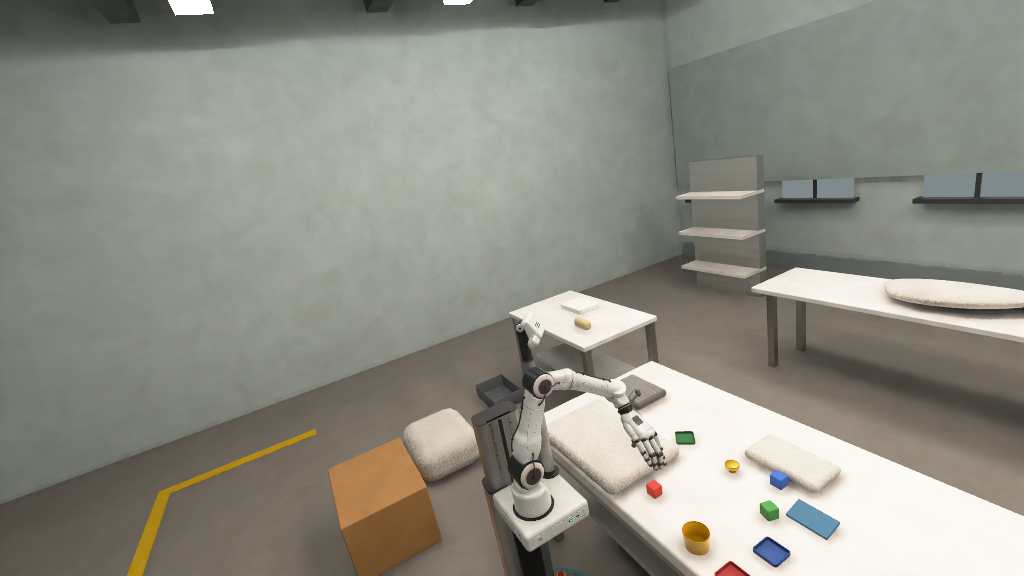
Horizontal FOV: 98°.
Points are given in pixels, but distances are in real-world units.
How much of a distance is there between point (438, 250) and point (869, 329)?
5027 millimetres

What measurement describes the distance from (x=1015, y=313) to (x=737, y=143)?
14.925 feet

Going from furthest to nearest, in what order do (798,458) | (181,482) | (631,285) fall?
(631,285) → (181,482) → (798,458)

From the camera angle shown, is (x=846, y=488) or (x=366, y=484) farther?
(x=366, y=484)

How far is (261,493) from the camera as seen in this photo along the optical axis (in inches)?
153.49

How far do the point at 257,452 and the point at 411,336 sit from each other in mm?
2295

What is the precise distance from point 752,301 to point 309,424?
553.2 centimetres

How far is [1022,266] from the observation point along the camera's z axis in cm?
457.9

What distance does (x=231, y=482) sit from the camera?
4.139 m

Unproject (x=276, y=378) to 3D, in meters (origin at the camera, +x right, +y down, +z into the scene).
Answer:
(-2.889, 1.110, 5.532)

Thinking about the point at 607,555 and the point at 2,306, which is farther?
the point at 2,306

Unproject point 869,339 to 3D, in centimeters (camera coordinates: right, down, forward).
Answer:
(350.7, 50.5, 442.5)

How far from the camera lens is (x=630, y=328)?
3788mm

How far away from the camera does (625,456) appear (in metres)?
2.131

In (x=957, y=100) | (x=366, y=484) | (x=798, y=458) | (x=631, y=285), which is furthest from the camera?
(x=631, y=285)

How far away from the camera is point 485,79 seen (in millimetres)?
6132

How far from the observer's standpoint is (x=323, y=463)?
415.3cm

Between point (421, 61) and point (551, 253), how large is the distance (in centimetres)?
323.5

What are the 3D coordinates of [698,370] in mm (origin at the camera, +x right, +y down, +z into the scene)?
(1848, 818, 4470)

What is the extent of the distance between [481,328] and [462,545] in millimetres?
3900

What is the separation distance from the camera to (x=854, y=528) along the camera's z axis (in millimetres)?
1643

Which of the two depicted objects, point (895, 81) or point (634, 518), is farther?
point (895, 81)

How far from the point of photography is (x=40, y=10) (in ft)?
13.414
